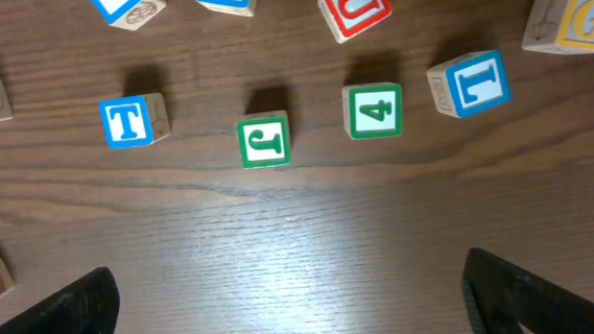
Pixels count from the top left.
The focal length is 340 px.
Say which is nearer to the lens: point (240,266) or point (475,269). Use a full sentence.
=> Comparing how far point (240,266) and point (475,269) are from the camera, the nearer is point (475,269).
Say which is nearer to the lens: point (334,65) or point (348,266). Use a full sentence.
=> Comparing how far point (334,65) and point (348,266) are from the camera, the nearer is point (334,65).
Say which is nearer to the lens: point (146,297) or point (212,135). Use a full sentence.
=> Comparing how far point (146,297) and point (212,135) are from the camera, the nearer is point (212,135).
